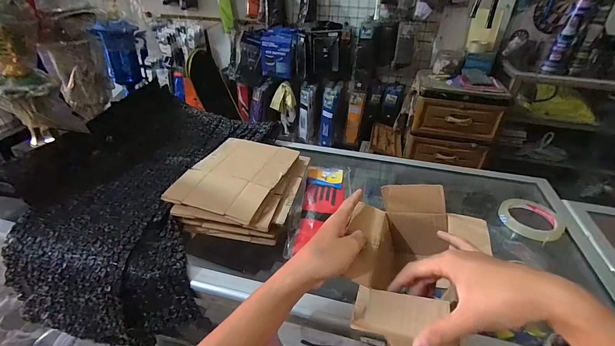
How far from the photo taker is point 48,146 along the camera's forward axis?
1.651 feet

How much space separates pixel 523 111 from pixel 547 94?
126mm

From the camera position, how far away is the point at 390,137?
1.92 metres

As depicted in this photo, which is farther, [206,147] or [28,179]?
[206,147]

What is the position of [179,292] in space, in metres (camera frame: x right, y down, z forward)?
(-0.182, 0.169, 0.429)

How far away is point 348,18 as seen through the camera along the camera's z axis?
6.009ft

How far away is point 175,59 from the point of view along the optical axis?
79.35 inches

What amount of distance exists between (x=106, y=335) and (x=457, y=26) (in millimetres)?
1956

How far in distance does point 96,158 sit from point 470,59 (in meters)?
1.76

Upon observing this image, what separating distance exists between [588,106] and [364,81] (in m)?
1.15

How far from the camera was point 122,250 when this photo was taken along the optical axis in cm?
43.8

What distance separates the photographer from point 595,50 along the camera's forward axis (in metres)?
1.43

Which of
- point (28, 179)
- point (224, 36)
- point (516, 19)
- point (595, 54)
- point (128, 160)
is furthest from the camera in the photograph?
point (224, 36)

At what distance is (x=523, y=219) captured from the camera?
54.9cm

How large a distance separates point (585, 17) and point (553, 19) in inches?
11.06

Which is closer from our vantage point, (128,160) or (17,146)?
(17,146)

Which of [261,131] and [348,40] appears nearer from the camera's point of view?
[261,131]

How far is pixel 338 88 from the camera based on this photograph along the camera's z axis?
6.311 feet

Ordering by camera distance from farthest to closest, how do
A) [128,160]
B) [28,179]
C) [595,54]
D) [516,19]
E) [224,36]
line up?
1. [224,36]
2. [516,19]
3. [595,54]
4. [128,160]
5. [28,179]

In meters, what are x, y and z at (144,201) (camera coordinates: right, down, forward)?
(-0.277, 0.048, 0.514)

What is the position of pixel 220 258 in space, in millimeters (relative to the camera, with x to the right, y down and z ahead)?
(-177, 174, 619)

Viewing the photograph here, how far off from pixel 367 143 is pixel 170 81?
4.829ft

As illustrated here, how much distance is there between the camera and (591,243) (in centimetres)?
51.9
